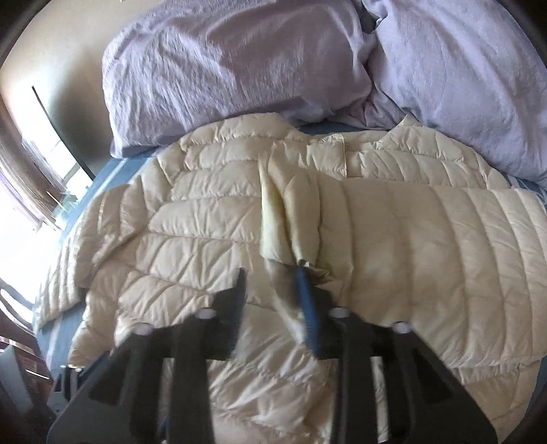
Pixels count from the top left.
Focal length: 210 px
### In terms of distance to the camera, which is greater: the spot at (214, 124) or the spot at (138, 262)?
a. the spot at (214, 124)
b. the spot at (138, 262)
a

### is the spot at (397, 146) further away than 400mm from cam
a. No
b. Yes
a

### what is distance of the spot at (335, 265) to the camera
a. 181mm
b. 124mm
b

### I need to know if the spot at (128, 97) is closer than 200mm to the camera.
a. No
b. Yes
a

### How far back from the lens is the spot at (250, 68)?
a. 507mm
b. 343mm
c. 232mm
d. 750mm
c

